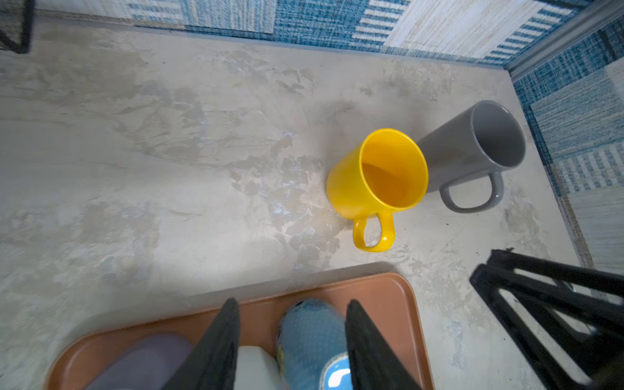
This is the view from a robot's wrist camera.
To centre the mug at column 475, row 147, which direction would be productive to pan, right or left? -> Right
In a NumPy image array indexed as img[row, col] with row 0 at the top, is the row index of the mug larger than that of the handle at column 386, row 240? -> No
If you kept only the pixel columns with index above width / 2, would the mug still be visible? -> Yes
